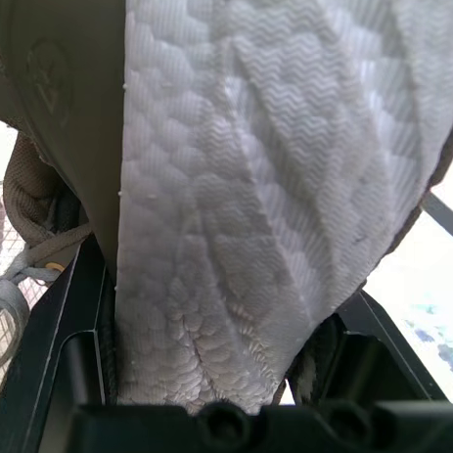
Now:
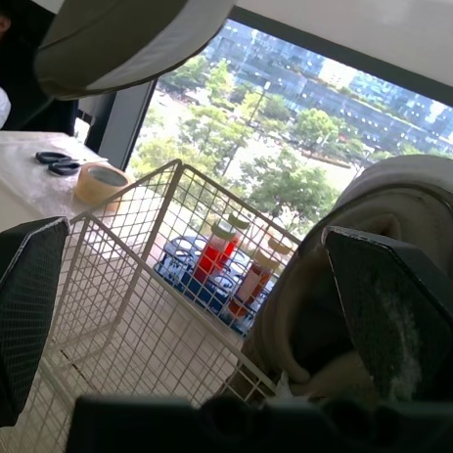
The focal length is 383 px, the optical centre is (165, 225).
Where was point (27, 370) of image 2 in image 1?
on the gripper
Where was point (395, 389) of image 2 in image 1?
on the gripper
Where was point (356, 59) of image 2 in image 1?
hidden
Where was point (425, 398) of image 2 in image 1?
on the gripper
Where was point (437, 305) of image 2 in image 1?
on the gripper
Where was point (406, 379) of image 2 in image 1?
on the gripper
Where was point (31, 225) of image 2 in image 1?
on the gripper
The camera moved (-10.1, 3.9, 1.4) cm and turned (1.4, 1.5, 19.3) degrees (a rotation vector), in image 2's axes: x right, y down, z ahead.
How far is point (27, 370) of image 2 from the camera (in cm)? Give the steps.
In image 1: it moves with the camera, so can't triangulate
Estimated depth ≈ 7.5 cm
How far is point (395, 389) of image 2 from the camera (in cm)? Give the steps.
In image 1: it moves with the camera, so can't triangulate
Estimated depth ≈ 7.0 cm
